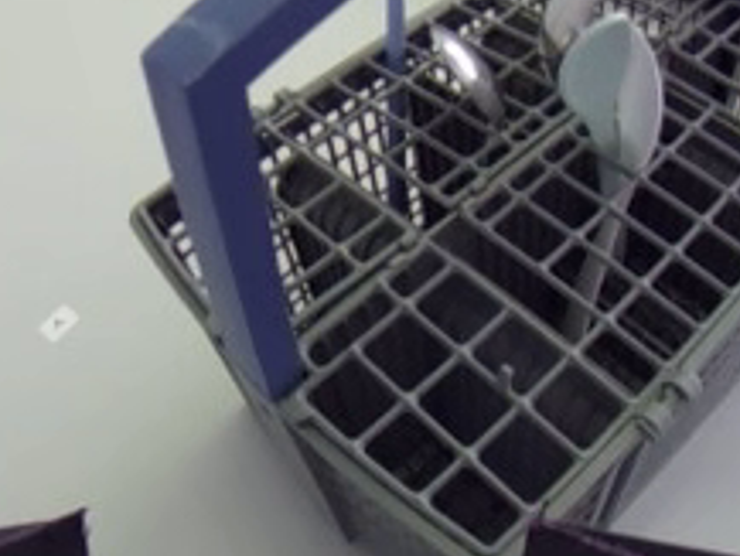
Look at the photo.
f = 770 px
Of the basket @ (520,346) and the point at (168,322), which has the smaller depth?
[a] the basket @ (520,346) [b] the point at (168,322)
[a] the basket @ (520,346)
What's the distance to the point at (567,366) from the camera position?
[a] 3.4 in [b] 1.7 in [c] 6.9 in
[c] 6.9 in
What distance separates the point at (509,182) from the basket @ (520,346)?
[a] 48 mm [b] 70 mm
[a] 48 mm
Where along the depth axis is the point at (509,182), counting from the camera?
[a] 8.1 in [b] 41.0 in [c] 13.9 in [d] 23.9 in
[a] 8.1 in
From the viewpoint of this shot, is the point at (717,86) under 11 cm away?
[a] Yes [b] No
[b] No
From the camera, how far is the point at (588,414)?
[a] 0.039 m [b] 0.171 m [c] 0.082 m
[b] 0.171 m
